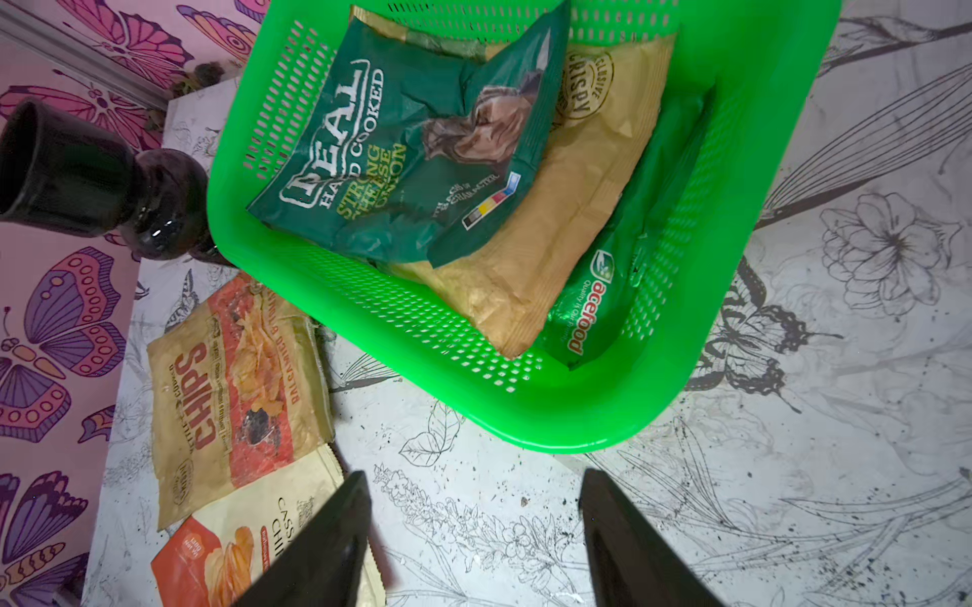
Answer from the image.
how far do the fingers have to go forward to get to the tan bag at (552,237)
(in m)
~0.138m.
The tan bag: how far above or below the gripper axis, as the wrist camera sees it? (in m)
Up: 0.026m.
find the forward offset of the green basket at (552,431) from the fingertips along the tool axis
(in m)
~0.051m.
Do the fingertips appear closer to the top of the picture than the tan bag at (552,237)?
No.
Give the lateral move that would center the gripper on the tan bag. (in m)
Right: 0.043m.
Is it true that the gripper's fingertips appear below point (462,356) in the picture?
Yes.
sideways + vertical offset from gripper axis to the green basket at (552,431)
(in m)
Right: 0.033m, then down: 0.032m.
